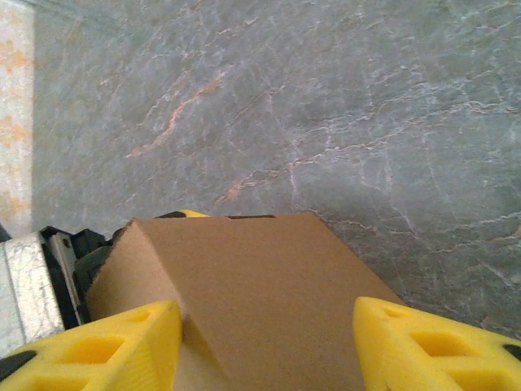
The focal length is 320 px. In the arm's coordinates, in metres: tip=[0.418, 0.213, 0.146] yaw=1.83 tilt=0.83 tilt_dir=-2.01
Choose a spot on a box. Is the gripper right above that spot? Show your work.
Box: pixel (266, 287)
Going straight down, the gripper lands at: (400, 258)
Offset right in the image: about -0.028 m
Offset up in the image: about -0.003 m
Image right, in the arm's axes = (cos(yaw), sin(yaw)) = (cos(1.83), sin(1.83)) = (-0.256, 0.967)
Image up, in the arm's axes = (-sin(yaw), cos(yaw)) = (-0.967, -0.256)
Move = offset right * image right + offset up * image up = -0.028 * (-0.256, 0.967) + (-0.003) * (-0.967, -0.256) = (0.010, -0.026) m
New position = tip + move = (0.418, 0.213) + (0.010, -0.026) = (0.428, 0.187) m
Length of the move = sqrt(0.010^2 + (-0.026)^2) = 0.028 m
Lined up (within 0.02 m)? 0.028 >= 0.02, so no
